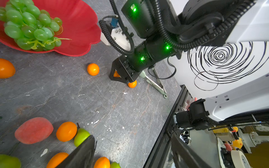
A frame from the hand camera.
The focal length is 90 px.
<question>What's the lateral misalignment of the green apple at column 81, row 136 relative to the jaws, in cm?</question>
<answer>10.1 centimeters to the left</answer>
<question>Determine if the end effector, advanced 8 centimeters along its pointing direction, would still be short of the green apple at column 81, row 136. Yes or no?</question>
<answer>no</answer>
